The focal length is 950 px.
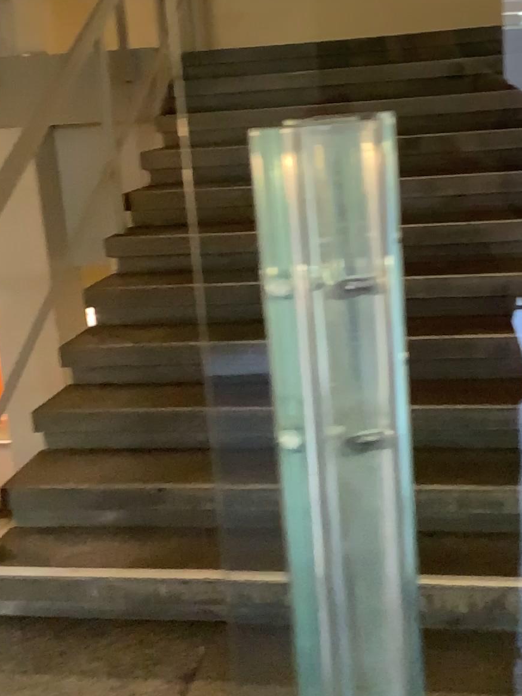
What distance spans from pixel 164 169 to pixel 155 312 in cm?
98

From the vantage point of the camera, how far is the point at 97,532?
326cm

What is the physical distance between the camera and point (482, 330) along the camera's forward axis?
1677mm

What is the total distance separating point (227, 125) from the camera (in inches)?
182

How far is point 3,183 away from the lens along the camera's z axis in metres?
3.17

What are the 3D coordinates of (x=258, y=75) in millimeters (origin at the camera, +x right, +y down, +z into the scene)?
(-14, -1409, 4846)

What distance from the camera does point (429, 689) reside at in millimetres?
2448

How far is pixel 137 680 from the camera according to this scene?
269 centimetres

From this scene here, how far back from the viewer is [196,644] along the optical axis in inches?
111

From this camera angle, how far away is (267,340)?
3.98 ft

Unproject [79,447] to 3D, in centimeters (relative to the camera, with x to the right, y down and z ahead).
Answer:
(-65, 36, 351)

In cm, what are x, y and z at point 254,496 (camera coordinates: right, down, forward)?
(-2, 47, 306)

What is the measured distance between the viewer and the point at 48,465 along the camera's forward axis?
3415mm
